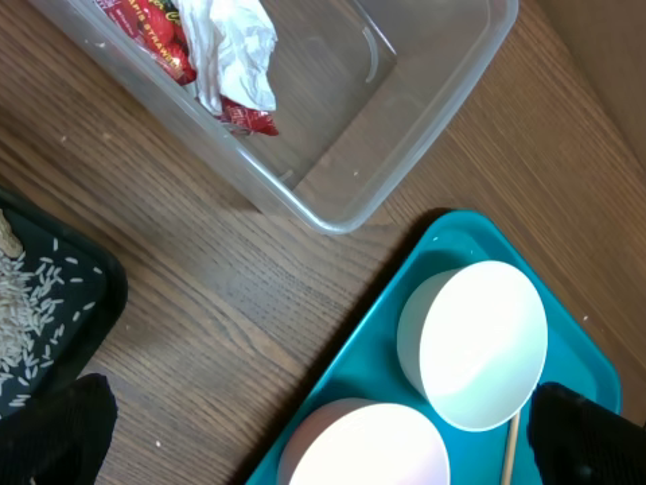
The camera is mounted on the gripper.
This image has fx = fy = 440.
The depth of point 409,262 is 316 millimeters.
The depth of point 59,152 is 235 millimeters.
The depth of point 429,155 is 342 millimeters.
